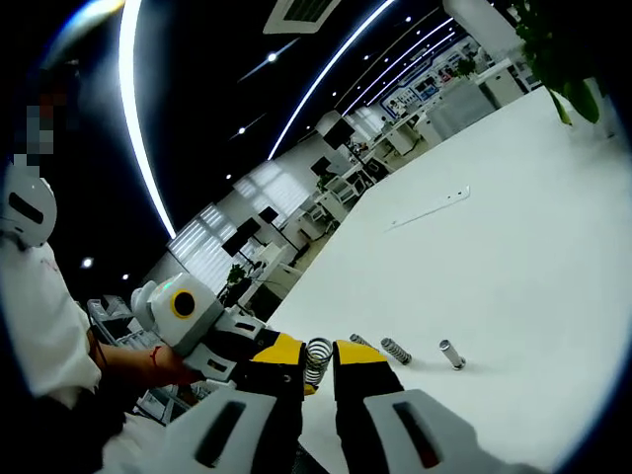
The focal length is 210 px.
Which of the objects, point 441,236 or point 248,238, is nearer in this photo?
point 441,236

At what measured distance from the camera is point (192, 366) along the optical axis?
0.143 meters

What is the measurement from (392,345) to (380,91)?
286.19 inches

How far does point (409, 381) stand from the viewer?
20.5cm

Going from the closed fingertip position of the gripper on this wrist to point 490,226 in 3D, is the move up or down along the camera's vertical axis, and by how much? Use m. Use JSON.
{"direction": "up", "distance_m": 0.093}

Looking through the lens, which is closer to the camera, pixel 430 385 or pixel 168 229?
pixel 430 385

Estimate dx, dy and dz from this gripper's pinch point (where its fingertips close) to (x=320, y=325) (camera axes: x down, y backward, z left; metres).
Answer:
(0.139, -0.364, 0.004)

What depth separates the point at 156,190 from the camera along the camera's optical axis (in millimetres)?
2134

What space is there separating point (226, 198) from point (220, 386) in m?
5.327

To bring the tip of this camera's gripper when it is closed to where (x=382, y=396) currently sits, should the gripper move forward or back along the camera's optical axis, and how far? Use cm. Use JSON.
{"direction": "back", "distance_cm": 7.2}

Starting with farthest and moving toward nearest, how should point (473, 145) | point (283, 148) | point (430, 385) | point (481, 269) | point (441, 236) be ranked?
point (283, 148) > point (473, 145) > point (441, 236) > point (481, 269) > point (430, 385)

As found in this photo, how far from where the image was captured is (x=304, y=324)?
0.557 metres

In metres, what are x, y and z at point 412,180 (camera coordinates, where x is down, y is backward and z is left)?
(-0.266, -0.770, -0.379)

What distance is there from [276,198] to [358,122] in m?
3.299

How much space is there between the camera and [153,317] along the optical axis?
14.8 cm

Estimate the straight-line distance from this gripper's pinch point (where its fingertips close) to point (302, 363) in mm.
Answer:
45

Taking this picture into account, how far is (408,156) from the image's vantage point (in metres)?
4.309

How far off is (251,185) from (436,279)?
5463 millimetres

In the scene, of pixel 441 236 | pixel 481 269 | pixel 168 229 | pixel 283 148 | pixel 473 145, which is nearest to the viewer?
pixel 481 269

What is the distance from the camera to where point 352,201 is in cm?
405.9

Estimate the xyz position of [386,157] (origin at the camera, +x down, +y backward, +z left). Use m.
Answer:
(-2.578, -5.560, -1.962)

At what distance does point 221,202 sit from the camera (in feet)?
15.418

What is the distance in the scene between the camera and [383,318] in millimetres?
344

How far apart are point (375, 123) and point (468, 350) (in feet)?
21.722

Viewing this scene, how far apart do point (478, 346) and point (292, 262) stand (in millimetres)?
4989

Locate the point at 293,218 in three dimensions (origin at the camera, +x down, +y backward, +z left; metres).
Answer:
(-0.673, -5.362, 0.689)

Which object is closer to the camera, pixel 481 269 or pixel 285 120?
pixel 481 269
